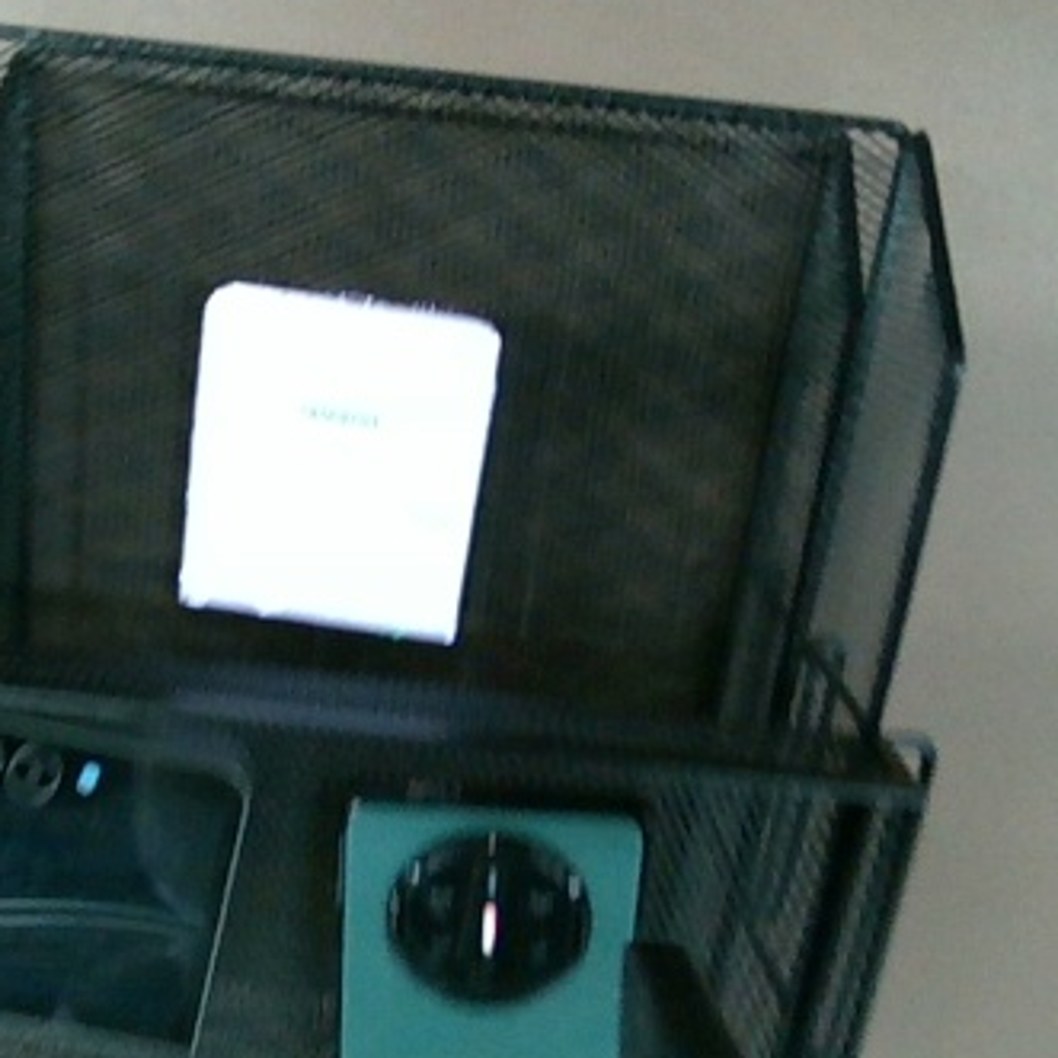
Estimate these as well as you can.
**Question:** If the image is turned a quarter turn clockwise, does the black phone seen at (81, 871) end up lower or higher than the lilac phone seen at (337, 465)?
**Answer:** higher

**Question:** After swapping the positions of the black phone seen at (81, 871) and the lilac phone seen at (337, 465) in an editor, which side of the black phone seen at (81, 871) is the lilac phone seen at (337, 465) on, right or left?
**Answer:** left

